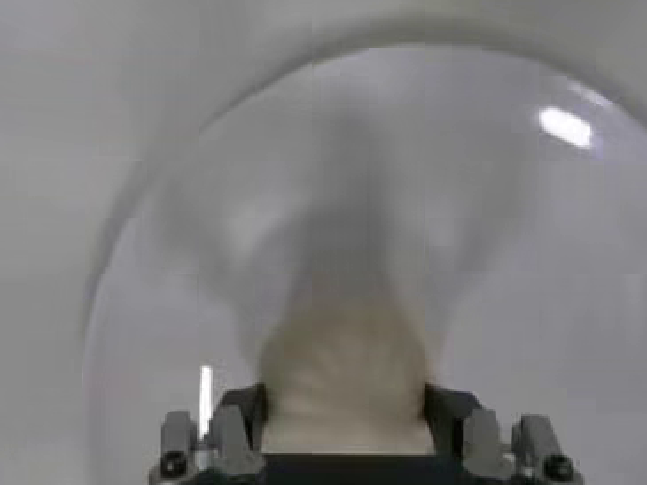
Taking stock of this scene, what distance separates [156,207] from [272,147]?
2.24 inches

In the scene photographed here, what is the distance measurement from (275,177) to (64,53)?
4.46 inches

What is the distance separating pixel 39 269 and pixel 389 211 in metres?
0.17

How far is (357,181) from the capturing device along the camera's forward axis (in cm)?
27.2

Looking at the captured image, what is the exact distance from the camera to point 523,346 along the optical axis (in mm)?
290

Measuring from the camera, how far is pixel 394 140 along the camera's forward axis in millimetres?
268

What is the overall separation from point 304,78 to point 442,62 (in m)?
0.06

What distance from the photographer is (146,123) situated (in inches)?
10.70

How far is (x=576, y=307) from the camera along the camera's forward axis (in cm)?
29.2

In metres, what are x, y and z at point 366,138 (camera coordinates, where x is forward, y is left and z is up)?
(0.267, -0.019, 0.047)

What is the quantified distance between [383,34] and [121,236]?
0.16 metres

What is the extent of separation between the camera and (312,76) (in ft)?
0.84

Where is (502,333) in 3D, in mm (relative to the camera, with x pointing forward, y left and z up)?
(288, -89, -46)

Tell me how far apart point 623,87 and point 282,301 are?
0.672ft

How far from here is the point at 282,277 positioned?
0.891 feet

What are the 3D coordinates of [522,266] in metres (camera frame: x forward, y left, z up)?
(0.287, -0.098, -0.012)

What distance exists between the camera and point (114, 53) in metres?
0.27

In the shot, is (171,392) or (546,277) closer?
(171,392)

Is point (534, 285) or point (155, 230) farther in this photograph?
point (534, 285)

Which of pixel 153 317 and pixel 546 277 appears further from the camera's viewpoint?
pixel 546 277

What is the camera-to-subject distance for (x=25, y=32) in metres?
0.27
